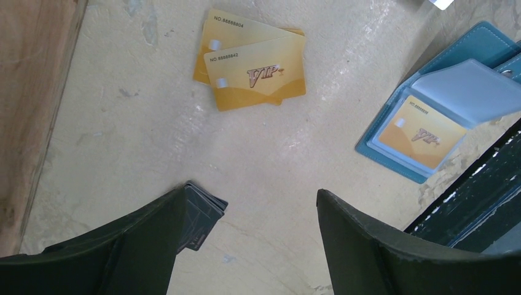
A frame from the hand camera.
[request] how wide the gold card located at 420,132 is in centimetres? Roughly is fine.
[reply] Around 5 cm
